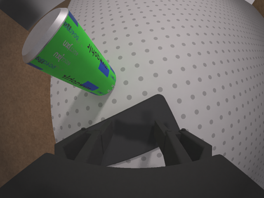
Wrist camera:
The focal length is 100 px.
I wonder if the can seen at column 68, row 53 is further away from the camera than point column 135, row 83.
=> Nope
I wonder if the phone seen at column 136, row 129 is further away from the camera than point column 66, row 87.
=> Nope
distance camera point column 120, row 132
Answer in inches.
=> Around 5.8 inches.
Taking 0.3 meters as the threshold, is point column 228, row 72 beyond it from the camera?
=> Nope
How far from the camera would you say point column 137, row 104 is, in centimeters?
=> Close to 15.1 centimeters.
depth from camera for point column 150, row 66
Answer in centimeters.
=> About 16.5 centimeters.
